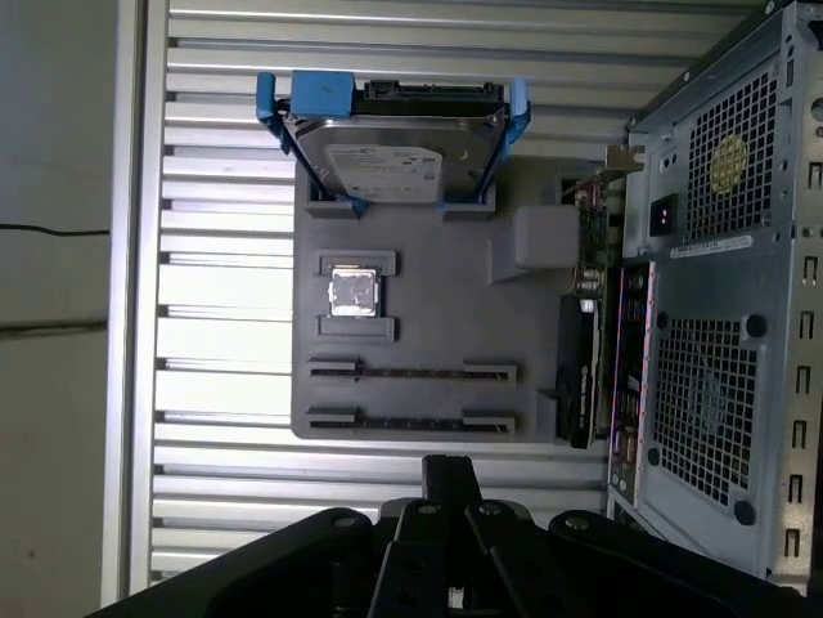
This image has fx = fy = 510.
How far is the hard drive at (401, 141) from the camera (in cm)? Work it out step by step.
Physical size ≈ 11.0 cm
Endpoints: (277, 136), (509, 147)
Size in the image = sqrt((509 - 277)^2 + (147 - 136)^2) = 232 px
Depth = focal length * physical size / size in the image = 510 * 11.0 / 232 = 24.2 cm
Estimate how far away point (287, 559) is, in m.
0.092
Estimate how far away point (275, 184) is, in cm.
37.3
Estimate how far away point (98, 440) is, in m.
1.193
